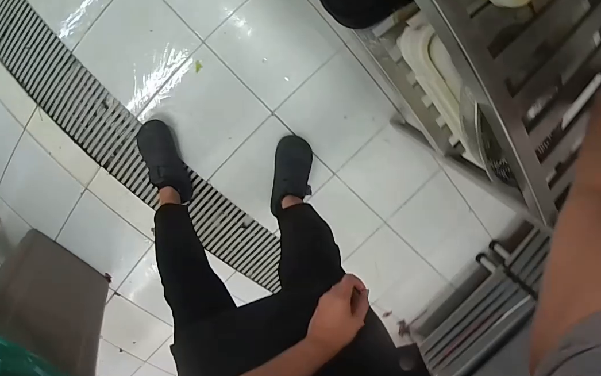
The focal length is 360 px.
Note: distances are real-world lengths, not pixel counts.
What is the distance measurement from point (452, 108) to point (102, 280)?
1.254 metres

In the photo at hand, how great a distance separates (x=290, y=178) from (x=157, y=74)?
532 mm

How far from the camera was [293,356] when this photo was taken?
18.97 inches

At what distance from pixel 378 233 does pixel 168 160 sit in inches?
31.72

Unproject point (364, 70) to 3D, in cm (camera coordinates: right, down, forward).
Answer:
(19.6, -37.3, 106.8)

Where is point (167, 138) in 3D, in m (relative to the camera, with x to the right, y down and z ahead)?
(-0.414, -0.145, 1.028)

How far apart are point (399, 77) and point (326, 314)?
1.742 ft

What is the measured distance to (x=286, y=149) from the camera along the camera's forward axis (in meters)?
1.117

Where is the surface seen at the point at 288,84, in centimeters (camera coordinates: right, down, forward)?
(-4.2, -31.2, 104.7)

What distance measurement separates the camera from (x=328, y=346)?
50.5cm

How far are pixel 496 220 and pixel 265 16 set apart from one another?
1376 mm

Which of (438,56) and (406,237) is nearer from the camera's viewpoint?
(438,56)

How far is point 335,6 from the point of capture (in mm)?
608

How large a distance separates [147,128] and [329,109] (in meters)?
0.578

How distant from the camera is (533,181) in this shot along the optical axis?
480 mm

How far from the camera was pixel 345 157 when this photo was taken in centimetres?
117.9

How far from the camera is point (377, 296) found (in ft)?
4.965

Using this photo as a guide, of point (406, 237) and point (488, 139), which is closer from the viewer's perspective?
point (488, 139)

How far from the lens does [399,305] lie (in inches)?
63.00

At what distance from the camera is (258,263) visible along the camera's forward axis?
4.302ft
